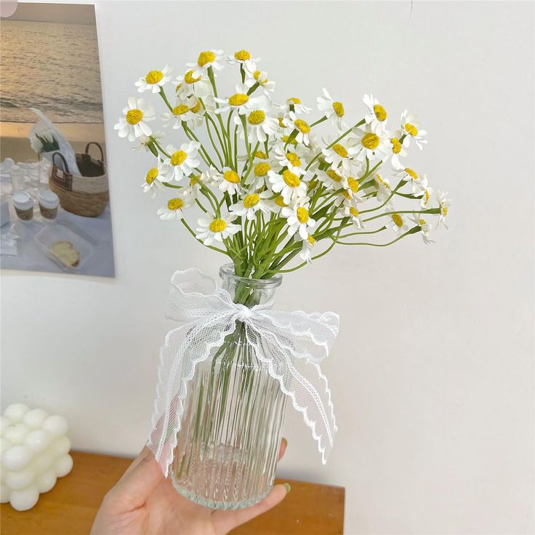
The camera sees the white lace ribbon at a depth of 0.494 metres.
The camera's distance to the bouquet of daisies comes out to 0.461 metres.
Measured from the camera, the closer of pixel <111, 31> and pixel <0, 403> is pixel <111, 31>.
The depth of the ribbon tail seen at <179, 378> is 0.509 metres.
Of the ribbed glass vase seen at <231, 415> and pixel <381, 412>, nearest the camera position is the ribbed glass vase seen at <231, 415>.
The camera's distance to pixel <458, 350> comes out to 0.584 metres.
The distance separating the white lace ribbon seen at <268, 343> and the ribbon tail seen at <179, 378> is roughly 0.065 metres.
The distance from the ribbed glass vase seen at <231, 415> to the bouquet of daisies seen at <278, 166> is 0.165 metres.
